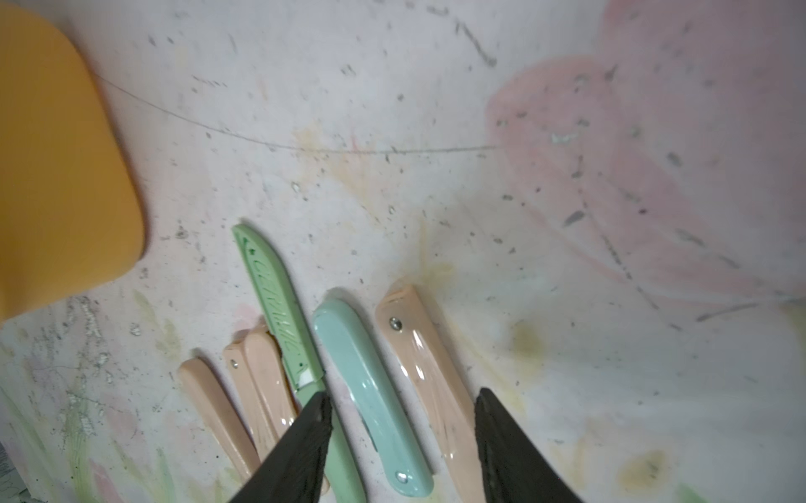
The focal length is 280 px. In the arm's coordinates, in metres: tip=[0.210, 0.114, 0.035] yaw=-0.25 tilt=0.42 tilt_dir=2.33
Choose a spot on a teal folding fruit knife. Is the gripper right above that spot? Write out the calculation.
Teal folding fruit knife: pixel (340, 330)
Going straight down, the gripper lands at: (422, 362)
Offset right in the image: about -0.038 m
Offset up in the image: about 0.008 m
Image right, in the arm's axes = (cos(yaw), sin(yaw)) = (cos(-0.25), sin(-0.25)) = (0.969, -0.247)
Image up, in the arm's axes = (-sin(yaw), cos(yaw)) = (0.247, 0.969)
Move = offset right * image right + offset up * image up = -0.038 * (0.969, -0.247) + 0.008 * (0.247, 0.969) = (-0.035, 0.017) m
Goal = tip + move = (0.210, 0.114) + (-0.035, 0.017) = (0.175, 0.131) m
Distance to move = sqrt((-0.035)^2 + 0.017^2) = 0.039 m
Lined up (within 0.02 m)? 0.039 >= 0.02, so no
